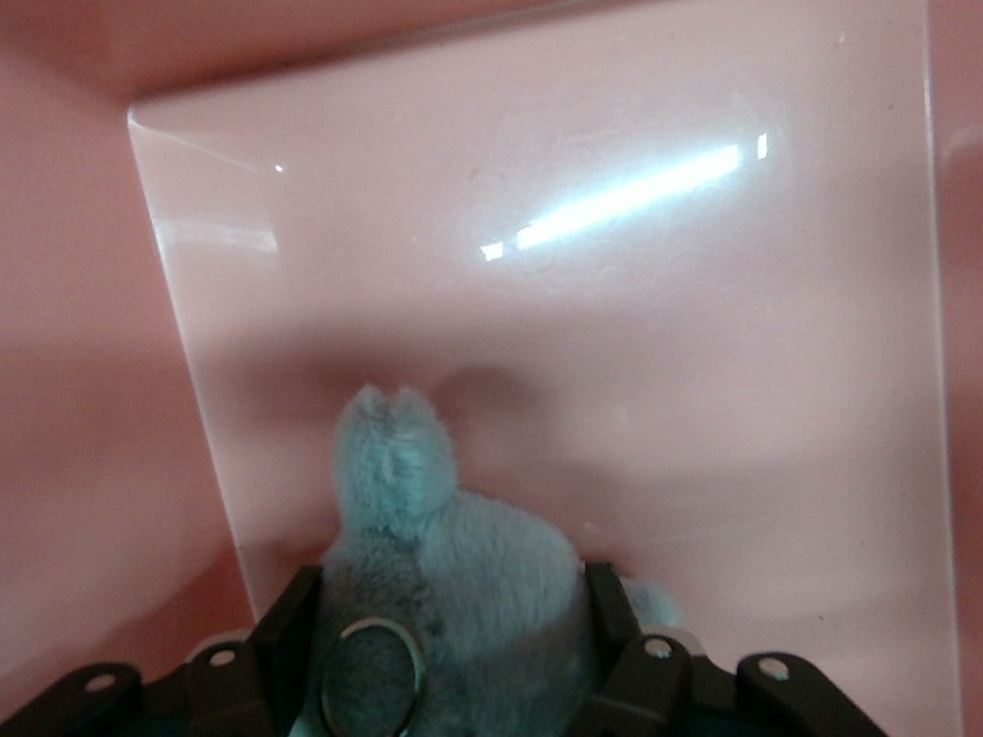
> If someone blew on the pink bin seen at [645, 307] from the side facing the middle of the photo, which way would it drift in the image, right or left?
right
> From the viewpoint of someone looking out from the camera, is the pink bin seen at [645, 307] on their left or right?
right
